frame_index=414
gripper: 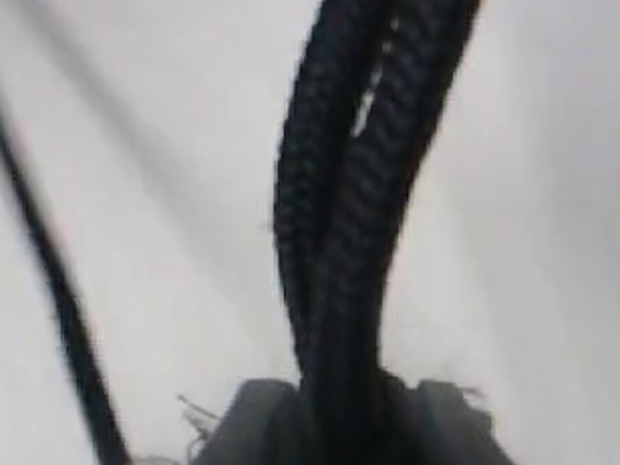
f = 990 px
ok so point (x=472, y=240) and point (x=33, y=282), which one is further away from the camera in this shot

point (x=33, y=282)

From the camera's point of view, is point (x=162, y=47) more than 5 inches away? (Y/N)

Y

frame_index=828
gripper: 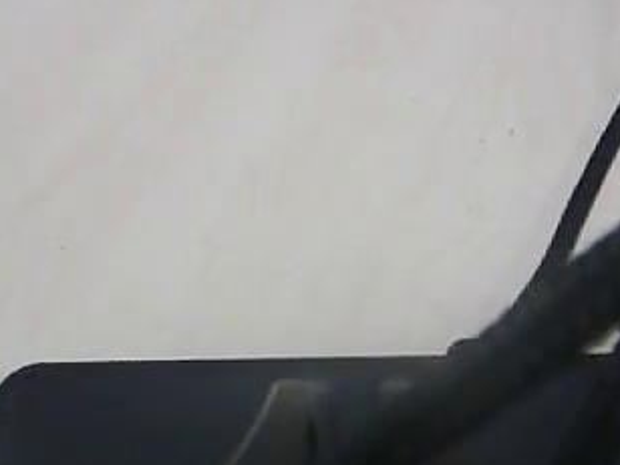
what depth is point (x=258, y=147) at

15 inches

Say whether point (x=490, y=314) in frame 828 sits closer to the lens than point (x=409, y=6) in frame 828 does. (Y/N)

Y

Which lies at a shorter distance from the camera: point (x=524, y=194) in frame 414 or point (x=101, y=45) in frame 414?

point (x=524, y=194) in frame 414

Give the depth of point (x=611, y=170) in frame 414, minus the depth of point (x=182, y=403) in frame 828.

-3 inches

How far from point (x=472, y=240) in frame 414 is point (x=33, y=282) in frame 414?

6 inches

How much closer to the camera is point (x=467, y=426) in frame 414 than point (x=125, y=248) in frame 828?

10 inches

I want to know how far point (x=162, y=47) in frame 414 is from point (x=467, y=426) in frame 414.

6 inches

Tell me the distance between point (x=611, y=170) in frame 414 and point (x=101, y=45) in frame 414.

5 inches

